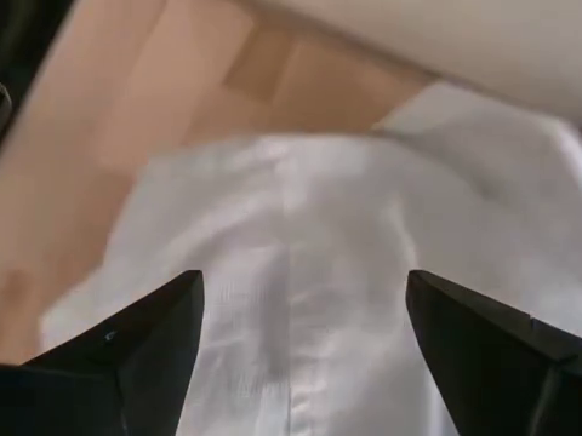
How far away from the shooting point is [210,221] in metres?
0.212

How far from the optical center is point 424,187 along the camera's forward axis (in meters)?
0.222

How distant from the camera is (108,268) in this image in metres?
0.207

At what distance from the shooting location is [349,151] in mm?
224

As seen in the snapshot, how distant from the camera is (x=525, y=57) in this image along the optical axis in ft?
0.677

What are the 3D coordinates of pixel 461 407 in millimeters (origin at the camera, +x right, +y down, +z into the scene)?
(36, 40, 83)

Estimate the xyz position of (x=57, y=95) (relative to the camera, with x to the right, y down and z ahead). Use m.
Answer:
(-0.138, -0.073, 0.224)

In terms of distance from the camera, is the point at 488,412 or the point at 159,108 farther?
the point at 159,108

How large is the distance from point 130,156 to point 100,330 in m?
0.174

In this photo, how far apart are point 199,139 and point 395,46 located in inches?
5.26

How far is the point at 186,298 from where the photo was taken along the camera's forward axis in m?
0.086

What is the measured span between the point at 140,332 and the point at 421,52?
0.781 ft

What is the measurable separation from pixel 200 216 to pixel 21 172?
107mm

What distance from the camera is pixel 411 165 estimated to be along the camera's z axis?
0.224 m

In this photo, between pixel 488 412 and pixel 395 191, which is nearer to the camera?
pixel 488 412

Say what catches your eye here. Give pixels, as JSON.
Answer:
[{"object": "white shirt", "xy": [298, 256]}]

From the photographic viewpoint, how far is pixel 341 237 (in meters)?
0.217
